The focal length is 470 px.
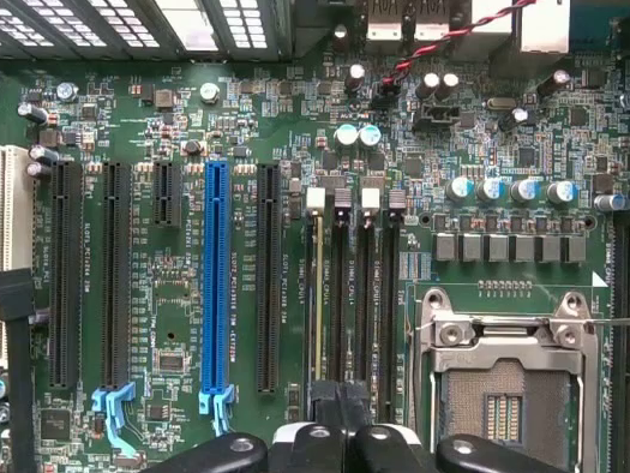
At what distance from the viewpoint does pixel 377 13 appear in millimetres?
176

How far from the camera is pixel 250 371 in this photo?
0.629 ft

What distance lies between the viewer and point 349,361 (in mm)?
190

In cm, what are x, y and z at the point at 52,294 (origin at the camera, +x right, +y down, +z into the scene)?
(-10.4, 2.3, 18.3)

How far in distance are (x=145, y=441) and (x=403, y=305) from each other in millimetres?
119

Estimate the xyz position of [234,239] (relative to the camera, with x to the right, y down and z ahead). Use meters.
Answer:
(-0.033, 0.001, 0.191)

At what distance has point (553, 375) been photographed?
0.190 metres

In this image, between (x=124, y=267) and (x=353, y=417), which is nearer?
(x=353, y=417)

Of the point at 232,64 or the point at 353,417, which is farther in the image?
the point at 232,64

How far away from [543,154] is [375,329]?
99mm

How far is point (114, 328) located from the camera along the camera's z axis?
0.600 feet

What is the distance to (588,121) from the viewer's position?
19.3 centimetres

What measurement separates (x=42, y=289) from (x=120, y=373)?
48 millimetres

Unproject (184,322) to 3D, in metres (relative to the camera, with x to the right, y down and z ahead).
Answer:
(-0.053, 0.035, 0.191)

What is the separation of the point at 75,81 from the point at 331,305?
140 mm

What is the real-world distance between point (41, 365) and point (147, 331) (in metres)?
0.046

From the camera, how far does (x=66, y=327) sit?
0.182 metres

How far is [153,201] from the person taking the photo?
191 millimetres

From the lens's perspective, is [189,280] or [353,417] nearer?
[353,417]

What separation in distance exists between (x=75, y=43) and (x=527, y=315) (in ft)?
0.675

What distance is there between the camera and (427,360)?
0.627ft
